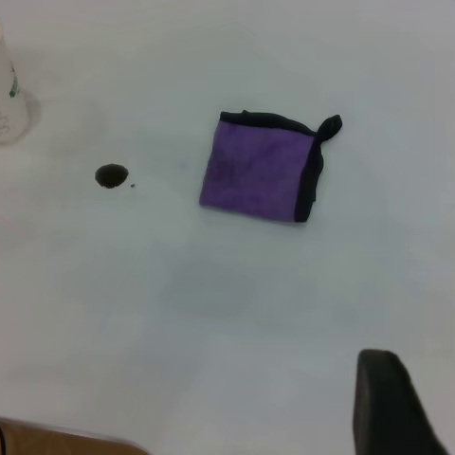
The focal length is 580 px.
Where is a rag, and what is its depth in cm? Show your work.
Position in the image: (259, 171)
Edge pixels: (212, 148), (320, 171)
Span in the image = √((320 − 212)² + (171 − 148)²) = 110 px
Real span ≈ 11.5 cm
Distance = focal length × real span ÷ span in the image = 580 × 11.5 ÷ 110 = 60.6 cm
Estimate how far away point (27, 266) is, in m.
0.546
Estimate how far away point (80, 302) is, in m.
0.523
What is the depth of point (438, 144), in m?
0.600
